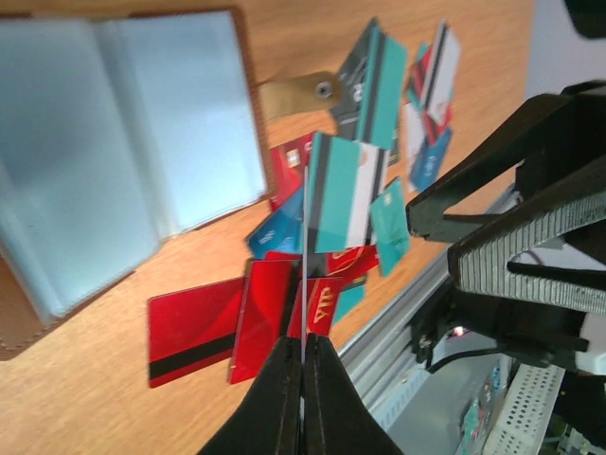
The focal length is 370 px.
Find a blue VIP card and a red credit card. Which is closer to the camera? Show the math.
Blue VIP card: at (388, 215), depth ≈ 34.3 cm
Red credit card: at (272, 280), depth ≈ 25.0 cm
Compare the depths: 25.0 < 34.3
Answer: red credit card
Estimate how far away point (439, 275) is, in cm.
46.1
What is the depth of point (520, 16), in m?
0.483
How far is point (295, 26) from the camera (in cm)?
22.4
